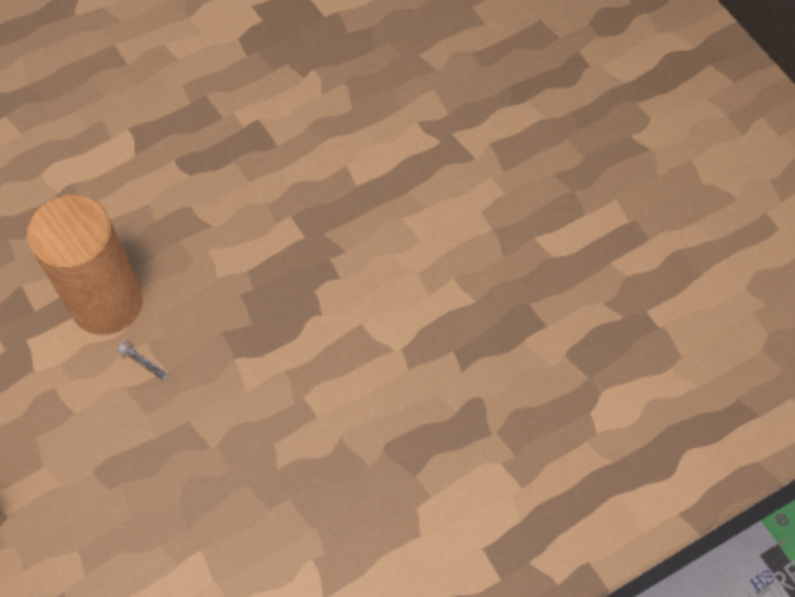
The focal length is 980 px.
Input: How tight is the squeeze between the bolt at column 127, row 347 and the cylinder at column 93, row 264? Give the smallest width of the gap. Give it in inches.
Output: 0.3 inches
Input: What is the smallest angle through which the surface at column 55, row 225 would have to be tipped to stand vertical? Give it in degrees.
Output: 90 degrees
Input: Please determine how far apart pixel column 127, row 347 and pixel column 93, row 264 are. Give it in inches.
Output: 2.6 inches
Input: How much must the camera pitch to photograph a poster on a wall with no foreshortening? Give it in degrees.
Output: 63 degrees
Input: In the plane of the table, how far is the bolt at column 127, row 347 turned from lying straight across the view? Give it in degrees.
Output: 35 degrees
